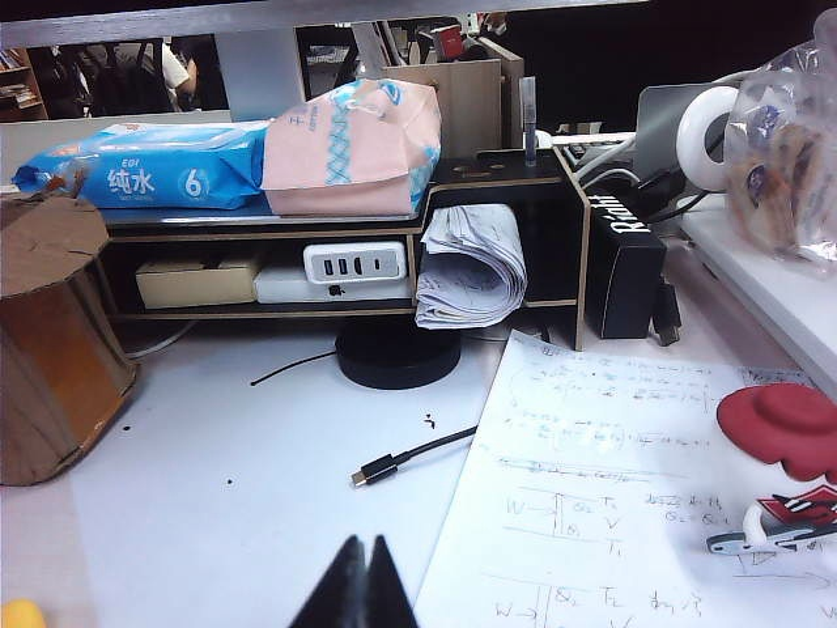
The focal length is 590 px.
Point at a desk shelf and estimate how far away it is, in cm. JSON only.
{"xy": [353, 232], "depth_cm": 43.4}
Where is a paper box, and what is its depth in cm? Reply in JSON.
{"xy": [52, 355], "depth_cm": 36.3}
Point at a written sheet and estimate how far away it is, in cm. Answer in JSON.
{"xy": [615, 497], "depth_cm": 32.9}
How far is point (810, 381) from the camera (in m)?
0.415
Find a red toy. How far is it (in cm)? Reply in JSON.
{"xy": [785, 424], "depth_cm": 26.9}
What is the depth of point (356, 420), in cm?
40.9
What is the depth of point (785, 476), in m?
0.267
